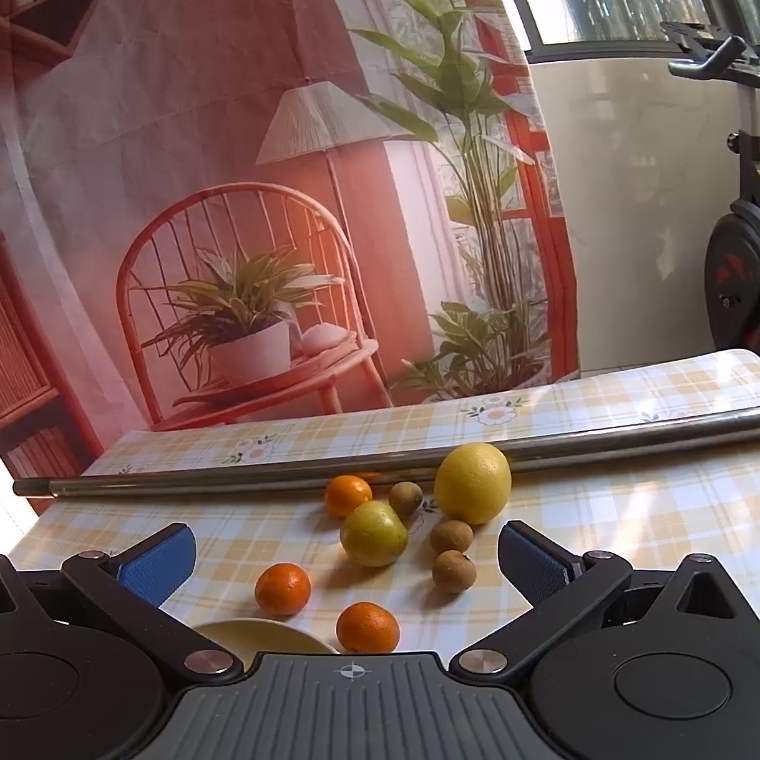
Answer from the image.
Q1. Planning a pinch grasp on the smooth yellow-green round fruit at x=373, y=533: how wide is it, in centimetres? Tell me briefly.
A1. About 4.2cm, judging by the image.

Q2. Of the long metal pole at x=525, y=463 and the potted plant at x=238, y=311, which sits deeper in the scene? Answer in a sentence.
A2. That would be the potted plant.

